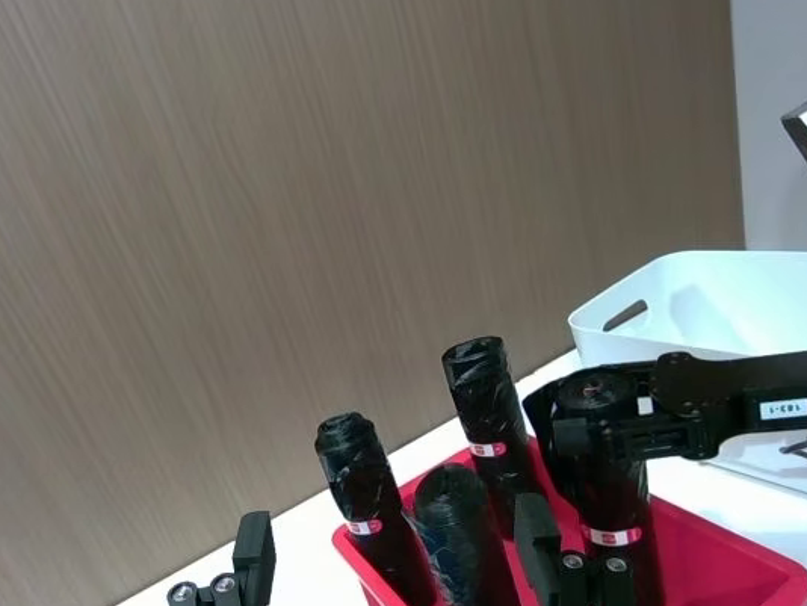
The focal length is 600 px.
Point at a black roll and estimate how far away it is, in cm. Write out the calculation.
Position in the image: (458, 553)
Endpoints: (433, 573), (505, 552)
Apparent span = √((505 − 433)² + (573 − 552)²) = 75 px
True span ≈ 3.9 cm
Distance from the camera = focal length × true span / apparent span = 600 × 3.9 / 75 = 31.2 cm
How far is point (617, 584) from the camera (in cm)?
15.3
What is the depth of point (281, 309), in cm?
57.1
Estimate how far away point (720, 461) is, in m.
0.478
